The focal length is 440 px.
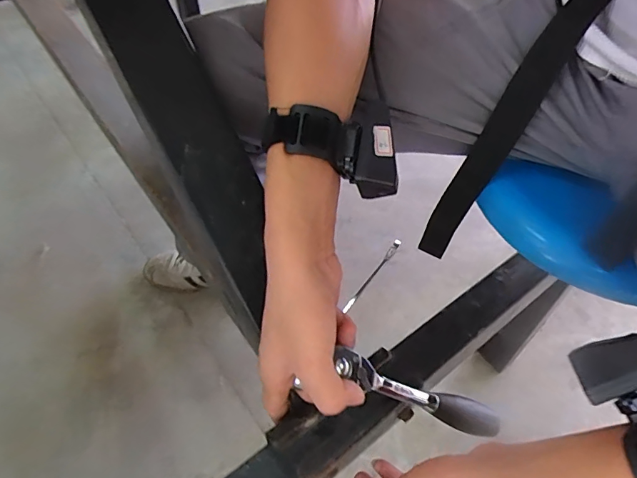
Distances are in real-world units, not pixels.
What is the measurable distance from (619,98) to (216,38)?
0.328m

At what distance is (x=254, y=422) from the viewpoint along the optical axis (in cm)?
69.3

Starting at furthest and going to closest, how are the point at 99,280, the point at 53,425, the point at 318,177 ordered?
the point at 99,280
the point at 53,425
the point at 318,177

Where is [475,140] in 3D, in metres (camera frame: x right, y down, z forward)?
(0.145, -0.090, 0.392)

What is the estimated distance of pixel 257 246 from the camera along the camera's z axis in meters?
0.364

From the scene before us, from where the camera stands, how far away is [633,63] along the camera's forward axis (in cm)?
30.8

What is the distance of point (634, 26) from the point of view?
0.320m

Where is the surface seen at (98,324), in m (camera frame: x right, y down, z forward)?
(-0.383, 0.150, 0.808)

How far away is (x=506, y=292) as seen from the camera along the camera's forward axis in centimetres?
41.7

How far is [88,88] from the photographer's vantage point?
651 mm

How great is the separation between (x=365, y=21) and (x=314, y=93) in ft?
0.267

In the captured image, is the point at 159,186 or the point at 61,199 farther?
the point at 61,199

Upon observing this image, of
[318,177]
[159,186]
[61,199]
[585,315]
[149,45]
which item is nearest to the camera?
[318,177]

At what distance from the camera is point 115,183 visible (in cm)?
101.8

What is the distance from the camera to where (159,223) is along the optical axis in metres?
0.967

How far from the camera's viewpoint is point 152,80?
35.6 centimetres

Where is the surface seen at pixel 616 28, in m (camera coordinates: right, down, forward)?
(0.239, -0.169, 0.334)

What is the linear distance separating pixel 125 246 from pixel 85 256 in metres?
0.073

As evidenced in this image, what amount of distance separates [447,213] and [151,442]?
0.558 m

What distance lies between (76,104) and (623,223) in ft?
4.580

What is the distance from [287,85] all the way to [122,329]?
25.59 inches

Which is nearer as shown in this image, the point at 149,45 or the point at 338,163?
the point at 338,163
